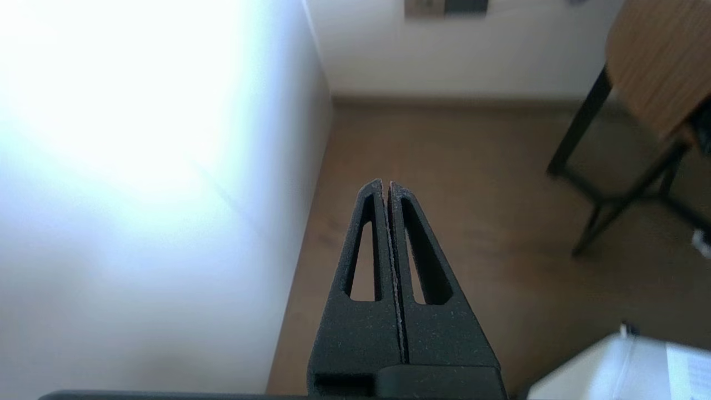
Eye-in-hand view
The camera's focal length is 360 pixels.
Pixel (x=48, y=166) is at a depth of 32 centimeters.
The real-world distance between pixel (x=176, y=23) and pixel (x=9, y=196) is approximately 29 centimeters.
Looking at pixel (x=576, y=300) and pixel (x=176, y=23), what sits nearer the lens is pixel (x=176, y=23).
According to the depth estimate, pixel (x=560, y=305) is 84 centimeters from the camera.
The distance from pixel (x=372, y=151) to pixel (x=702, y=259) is 85 centimeters.
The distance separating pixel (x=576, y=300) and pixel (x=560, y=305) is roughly 4 centimeters.
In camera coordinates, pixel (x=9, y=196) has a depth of 30 centimeters.
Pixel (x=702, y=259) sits 82 centimeters from the camera.
